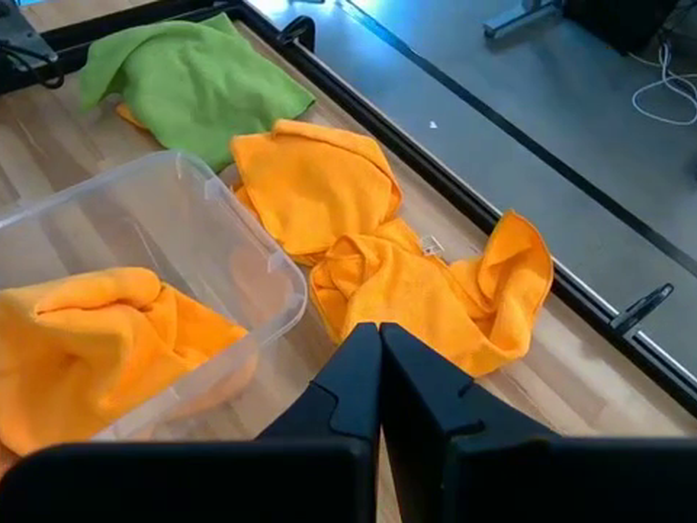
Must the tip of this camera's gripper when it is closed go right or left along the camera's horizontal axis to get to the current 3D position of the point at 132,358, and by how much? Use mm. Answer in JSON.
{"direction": "left", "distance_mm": 175}

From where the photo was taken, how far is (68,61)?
2.069 ft

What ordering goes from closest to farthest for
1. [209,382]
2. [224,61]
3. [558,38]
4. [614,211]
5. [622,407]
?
[209,382] → [622,407] → [224,61] → [614,211] → [558,38]

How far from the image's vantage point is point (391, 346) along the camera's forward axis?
9.1 cm

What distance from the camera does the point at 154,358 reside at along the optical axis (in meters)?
0.381

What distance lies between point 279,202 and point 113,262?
18.5 centimetres

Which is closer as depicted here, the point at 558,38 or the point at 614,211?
the point at 614,211

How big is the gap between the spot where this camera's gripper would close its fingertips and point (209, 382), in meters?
0.212

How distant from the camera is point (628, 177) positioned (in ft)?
6.637

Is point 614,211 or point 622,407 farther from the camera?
point 614,211

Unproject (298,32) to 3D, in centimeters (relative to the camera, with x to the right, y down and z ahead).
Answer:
(-7.8, -35.3, 72.3)

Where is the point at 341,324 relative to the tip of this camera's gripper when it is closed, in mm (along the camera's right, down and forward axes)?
(-15, 43, 352)

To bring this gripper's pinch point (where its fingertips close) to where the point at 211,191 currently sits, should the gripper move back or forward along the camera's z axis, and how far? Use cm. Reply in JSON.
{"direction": "forward", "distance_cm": 26.2}

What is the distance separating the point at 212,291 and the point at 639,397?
1.488 ft

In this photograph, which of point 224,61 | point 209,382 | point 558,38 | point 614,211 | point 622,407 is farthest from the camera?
point 558,38

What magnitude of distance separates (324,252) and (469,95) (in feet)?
6.344

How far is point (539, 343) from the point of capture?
0.506 m

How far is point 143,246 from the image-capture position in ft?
1.642

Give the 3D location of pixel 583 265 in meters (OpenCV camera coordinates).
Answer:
(0.850, 0.013, 1.725)

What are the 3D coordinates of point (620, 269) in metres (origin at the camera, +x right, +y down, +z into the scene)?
(0.994, 0.029, 1.736)

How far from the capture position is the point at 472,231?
579 mm

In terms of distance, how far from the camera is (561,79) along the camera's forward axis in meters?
2.379

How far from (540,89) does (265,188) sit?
218.1cm

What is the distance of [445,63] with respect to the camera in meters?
2.325

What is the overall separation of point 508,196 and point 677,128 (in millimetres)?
1083

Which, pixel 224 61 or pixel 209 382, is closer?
pixel 209 382

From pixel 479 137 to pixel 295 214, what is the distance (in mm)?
1715
